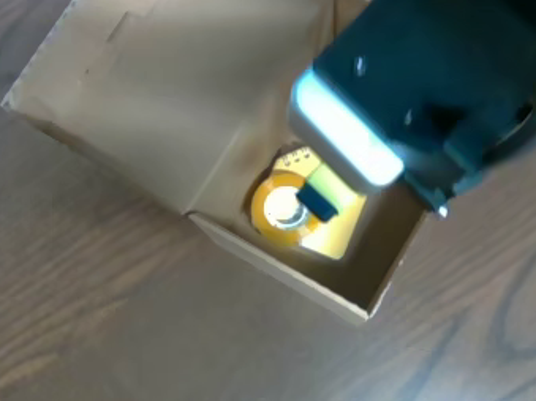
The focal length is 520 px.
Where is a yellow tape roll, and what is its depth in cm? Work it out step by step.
Location: (285, 221)
Edge pixels: (269, 177), (295, 243)
Span in pixels = sqrt((295 - 269)^2 + (243 - 177)^2) = 71 px
Real span ≈ 5.6 cm
Distance = focal length * real span / span in pixels = 520 * 5.6 / 71 = 41.0 cm
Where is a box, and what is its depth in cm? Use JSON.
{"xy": [155, 81], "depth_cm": 35.7}
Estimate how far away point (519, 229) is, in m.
0.416
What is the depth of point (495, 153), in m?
0.156
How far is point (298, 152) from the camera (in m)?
0.420
